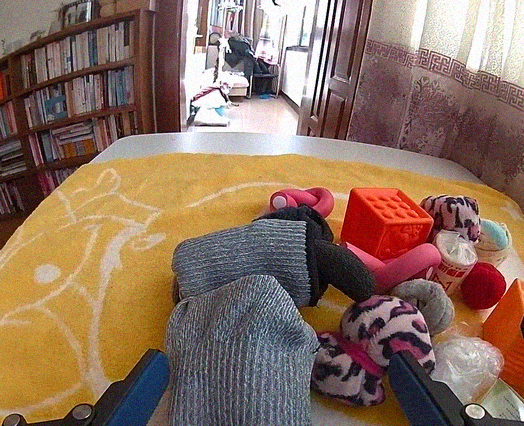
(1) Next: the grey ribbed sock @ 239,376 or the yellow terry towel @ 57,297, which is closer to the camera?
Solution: The nearer one is the grey ribbed sock.
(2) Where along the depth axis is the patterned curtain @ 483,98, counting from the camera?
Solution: 452 mm, roughly.
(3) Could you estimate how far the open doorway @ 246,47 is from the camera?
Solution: Approximately 3917 mm.
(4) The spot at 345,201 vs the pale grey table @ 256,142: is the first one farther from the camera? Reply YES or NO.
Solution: NO
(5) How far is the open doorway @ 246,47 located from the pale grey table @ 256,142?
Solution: roughly 4246 mm
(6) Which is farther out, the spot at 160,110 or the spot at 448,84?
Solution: Farther: the spot at 160,110
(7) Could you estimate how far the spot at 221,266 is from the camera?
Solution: It's roughly 144 mm from the lens.
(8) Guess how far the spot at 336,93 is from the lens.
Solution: I'd estimate 1209 mm.
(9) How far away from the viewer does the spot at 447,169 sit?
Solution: Maybe 515 mm.
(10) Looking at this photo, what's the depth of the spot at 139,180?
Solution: Close to 336 mm.
